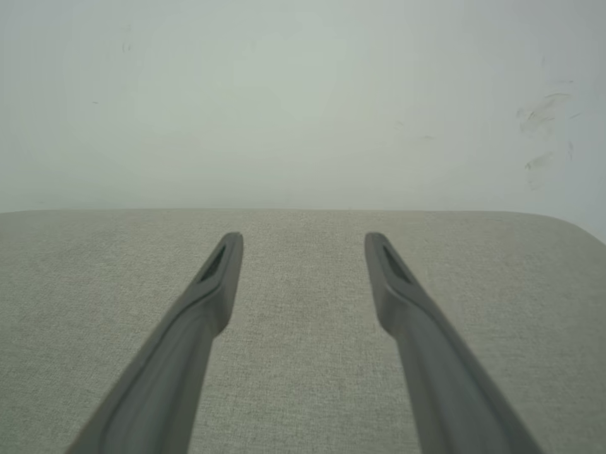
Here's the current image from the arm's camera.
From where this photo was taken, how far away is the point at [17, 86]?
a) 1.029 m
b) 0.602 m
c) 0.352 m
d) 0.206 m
b
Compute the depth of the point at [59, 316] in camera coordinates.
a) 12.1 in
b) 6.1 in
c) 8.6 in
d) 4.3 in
a
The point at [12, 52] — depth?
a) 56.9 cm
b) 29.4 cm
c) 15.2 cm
a
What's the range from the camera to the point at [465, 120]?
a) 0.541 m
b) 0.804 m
a
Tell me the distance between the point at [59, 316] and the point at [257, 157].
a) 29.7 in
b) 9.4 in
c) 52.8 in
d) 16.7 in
d
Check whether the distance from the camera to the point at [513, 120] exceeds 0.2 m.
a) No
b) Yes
b
